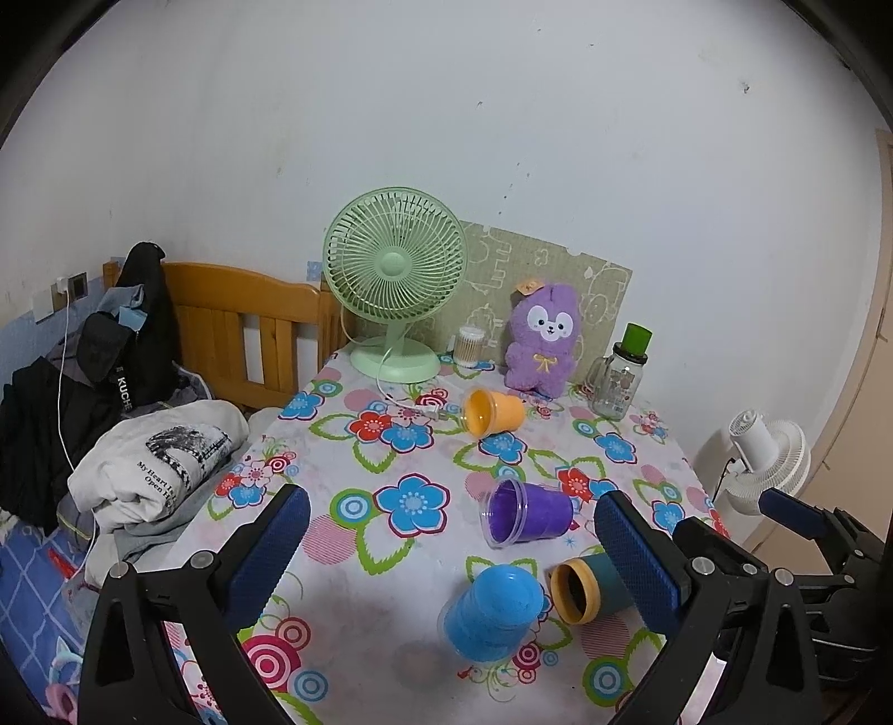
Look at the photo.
What is the real-world size of the orange cup @ (494, 411) at its longest? Use a full sentence. -> At full length, the orange cup @ (494, 411) measures close to 9.4 cm.
Which sits in front relative to the camera, the purple cup @ (528, 512) or the purple plush toy @ (545, 341)? Use a full sentence. -> Of the purple cup @ (528, 512) and the purple plush toy @ (545, 341), the camera is closer to the purple cup.
depth check: the orange cup @ (494, 411) vs the blue cup @ (491, 611), which is farther
Use a full sentence. -> Of the orange cup @ (494, 411) and the blue cup @ (491, 611), the camera is farther from the orange cup.
Could you tell me whether the orange cup @ (494, 411) would fit into a gap 4.5 cm wide? -> Nope.
closest to cam between the floral tablecloth @ (358, 625) and the green desk fan @ (395, 279)? Use a full sentence. -> Looking at the floral tablecloth @ (358, 625) and the green desk fan @ (395, 279), what sits nearer the lens is the floral tablecloth.
Camera distance of the swab jar @ (469, 346)? Use a full sentence. -> The distance from the camera to the swab jar @ (469, 346) is 69.2 cm.
